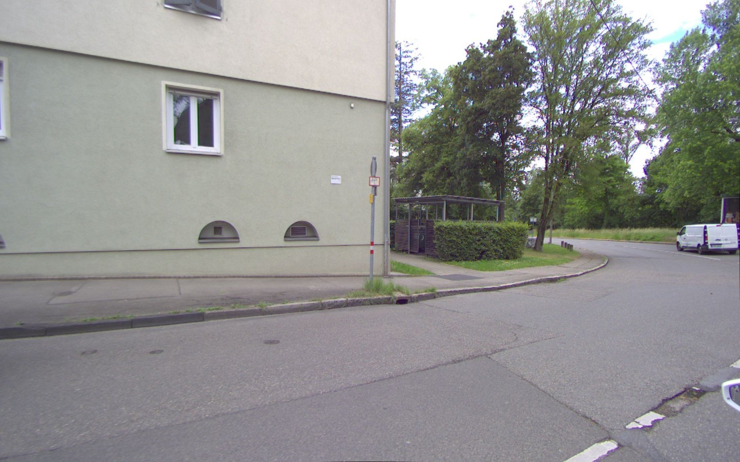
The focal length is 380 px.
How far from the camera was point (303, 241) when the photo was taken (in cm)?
997

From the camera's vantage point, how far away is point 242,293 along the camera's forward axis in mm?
7285

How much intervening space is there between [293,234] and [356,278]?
199 cm

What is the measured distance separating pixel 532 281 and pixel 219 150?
30.9 feet

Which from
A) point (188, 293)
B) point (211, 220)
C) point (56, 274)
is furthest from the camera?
point (211, 220)

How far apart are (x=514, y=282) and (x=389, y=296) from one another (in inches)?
188

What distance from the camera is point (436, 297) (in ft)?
28.3

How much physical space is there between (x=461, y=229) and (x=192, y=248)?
11235 mm

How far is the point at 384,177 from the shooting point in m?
10.8

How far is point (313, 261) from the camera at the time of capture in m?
10.2

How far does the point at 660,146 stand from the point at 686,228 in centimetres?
1338

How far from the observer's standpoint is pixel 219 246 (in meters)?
9.08

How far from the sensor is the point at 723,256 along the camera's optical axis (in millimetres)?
20592

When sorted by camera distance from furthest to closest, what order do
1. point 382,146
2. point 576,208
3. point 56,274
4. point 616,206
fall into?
1. point 576,208
2. point 616,206
3. point 382,146
4. point 56,274

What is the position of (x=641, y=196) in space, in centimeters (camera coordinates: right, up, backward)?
(3886, 524, -5494)

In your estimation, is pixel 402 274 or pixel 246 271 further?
pixel 402 274

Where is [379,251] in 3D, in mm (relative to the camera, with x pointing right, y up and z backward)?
(201, -500, -11009)

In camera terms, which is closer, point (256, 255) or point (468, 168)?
point (256, 255)

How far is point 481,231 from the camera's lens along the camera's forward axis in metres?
17.2

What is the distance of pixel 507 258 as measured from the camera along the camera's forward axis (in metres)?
16.5

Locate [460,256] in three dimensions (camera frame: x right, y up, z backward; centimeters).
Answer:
(404, -99, -1742)

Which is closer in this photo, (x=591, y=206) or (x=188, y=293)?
(x=188, y=293)

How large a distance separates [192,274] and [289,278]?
2187 mm
